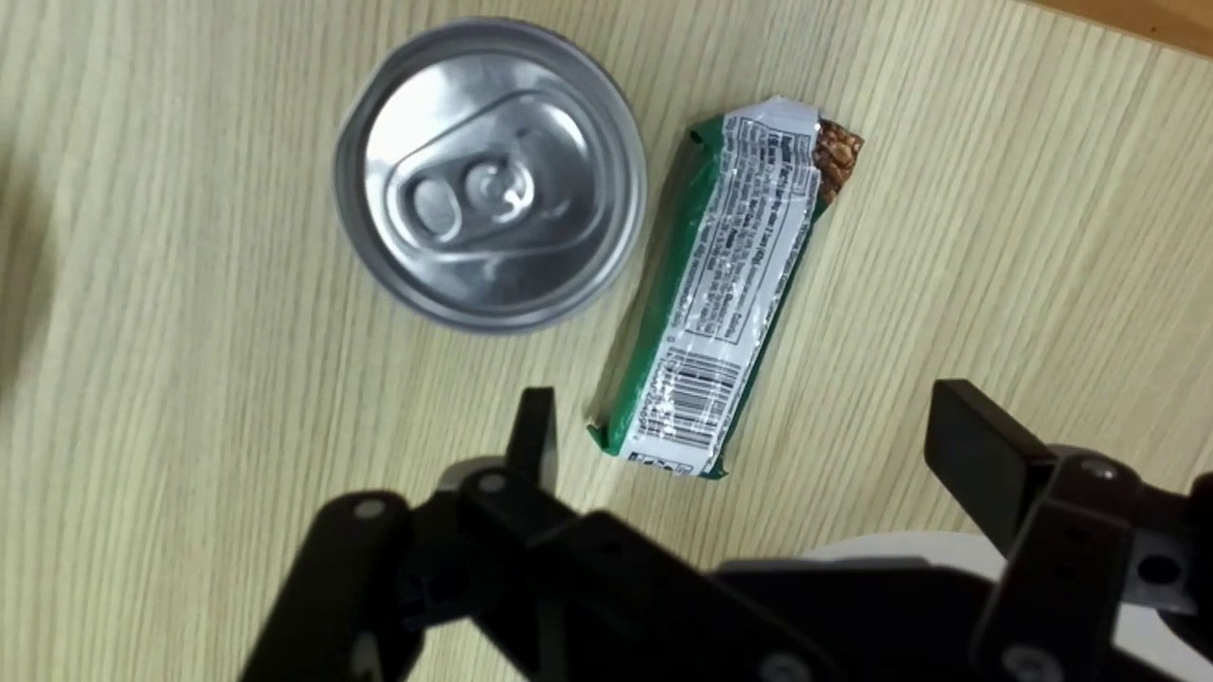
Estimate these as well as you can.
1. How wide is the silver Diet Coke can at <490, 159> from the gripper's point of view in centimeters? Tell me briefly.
Probably around 5.3 cm.
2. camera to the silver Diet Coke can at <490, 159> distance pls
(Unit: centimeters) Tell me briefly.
Estimated at 11.8 cm.
